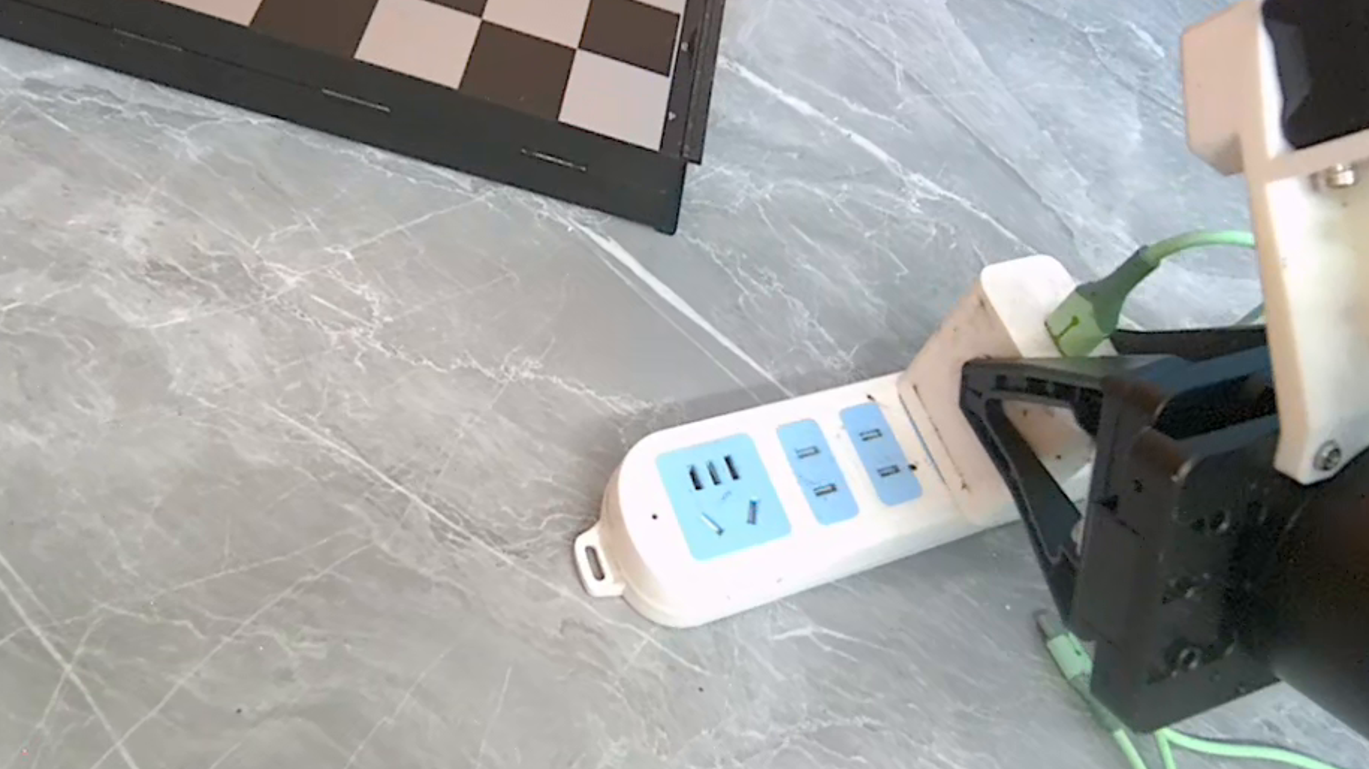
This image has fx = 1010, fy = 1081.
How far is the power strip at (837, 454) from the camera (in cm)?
29.7
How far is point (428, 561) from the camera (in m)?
0.30
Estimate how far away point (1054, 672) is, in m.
0.33
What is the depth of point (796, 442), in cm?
31.3
